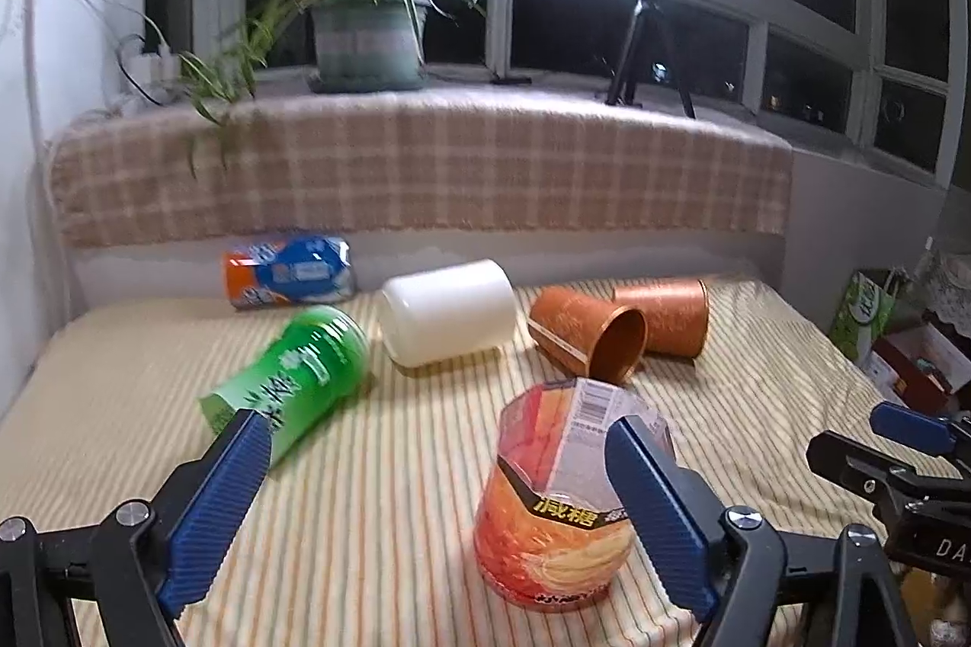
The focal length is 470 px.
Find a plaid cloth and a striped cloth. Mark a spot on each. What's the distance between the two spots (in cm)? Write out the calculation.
Plaid cloth: pixel (450, 159), depth: about 45.5 cm
Striped cloth: pixel (348, 620), depth: about 19.1 cm
Gap in the image plane: about 30.4 cm
Depth gap = 45.5 - 19.1 = 26.4 cm
Total distance = sqrt(gap in the image plane^2 + depth gap^2) = sqrt(30.4^2 + 26.4^2) = 40.3 cm
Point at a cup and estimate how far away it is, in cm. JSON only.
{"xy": [594, 337], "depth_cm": 32.6}
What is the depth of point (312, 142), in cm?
43.0
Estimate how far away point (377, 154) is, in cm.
44.4
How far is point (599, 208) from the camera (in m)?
0.497
